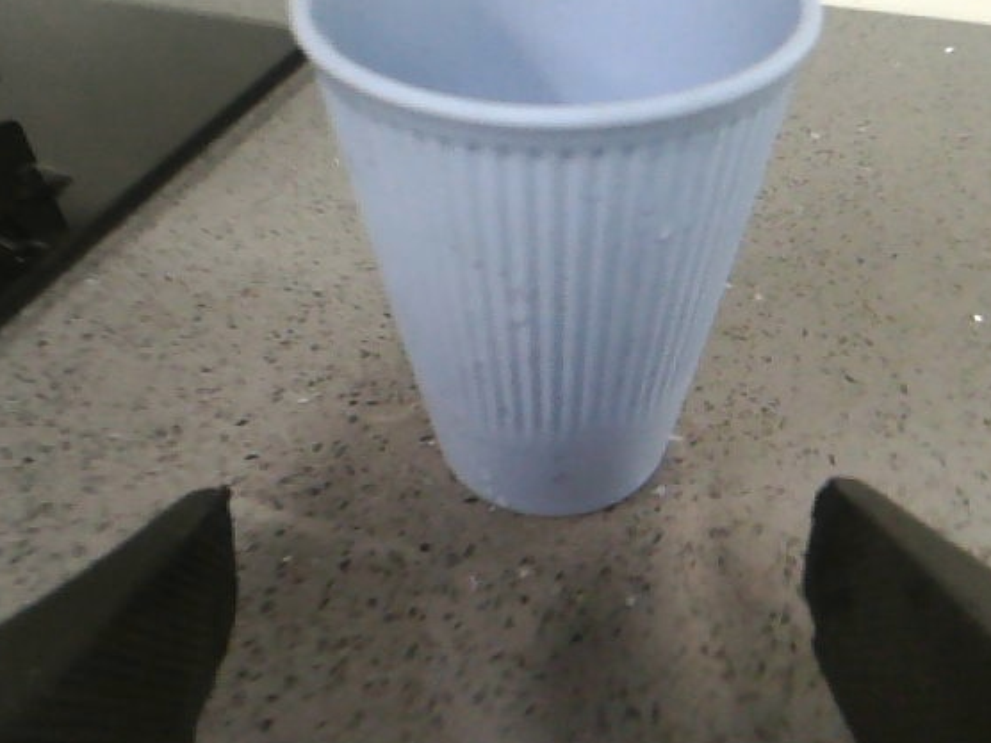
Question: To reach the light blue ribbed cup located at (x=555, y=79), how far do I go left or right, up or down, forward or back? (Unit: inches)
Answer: right 0.2 inches / up 2.1 inches / forward 2.8 inches

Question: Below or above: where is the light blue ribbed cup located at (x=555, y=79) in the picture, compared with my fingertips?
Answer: above

